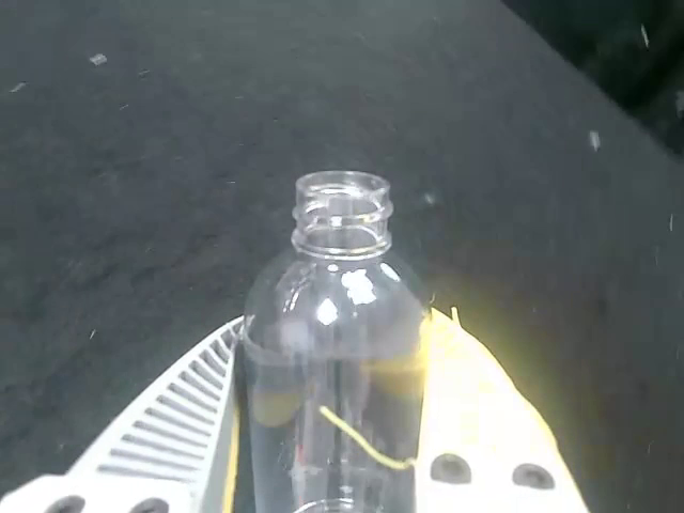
Q: farther from camera: the surface at (588, 360) than the surface at (482, 174)? Yes or no?
A: No.
Q: Let me know the depth of the surface at (503, 81). Use m.
A: The z-distance from the camera to the surface at (503, 81) is 0.351m.
Q: What distance separates the surface at (599, 419) from the camera (m)?
A: From the viewpoint of this photo, the surface at (599, 419) is 0.240m away.
